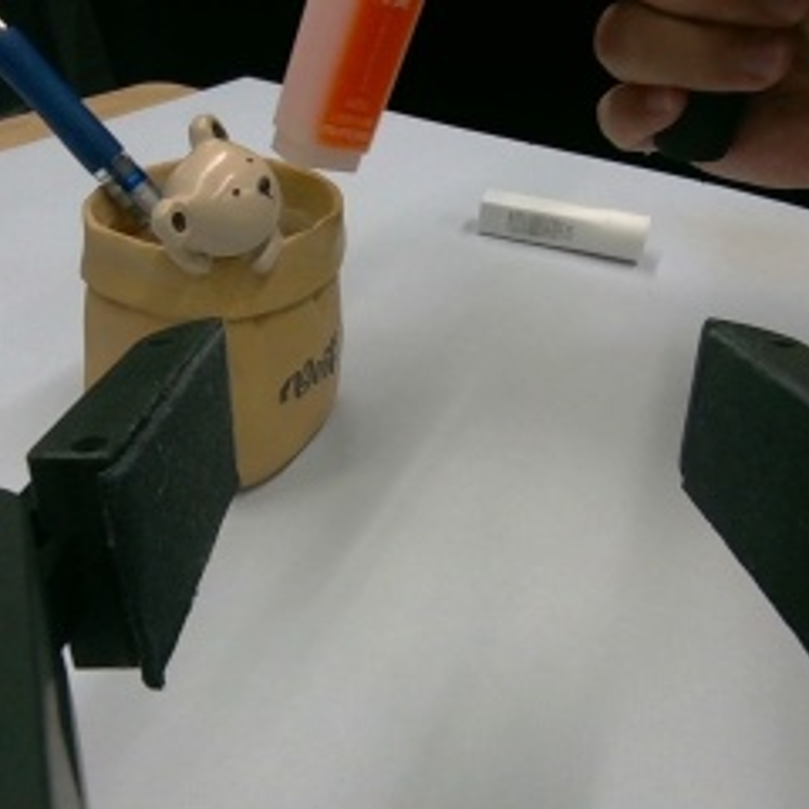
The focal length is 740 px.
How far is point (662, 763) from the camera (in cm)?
16.8
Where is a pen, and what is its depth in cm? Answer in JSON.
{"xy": [8, 48], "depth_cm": 18.3}
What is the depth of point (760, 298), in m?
0.370
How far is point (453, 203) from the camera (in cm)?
43.4
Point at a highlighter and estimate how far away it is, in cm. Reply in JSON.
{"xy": [335, 45], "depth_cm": 17.6}
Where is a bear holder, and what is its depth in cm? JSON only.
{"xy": [230, 261], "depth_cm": 18.2}
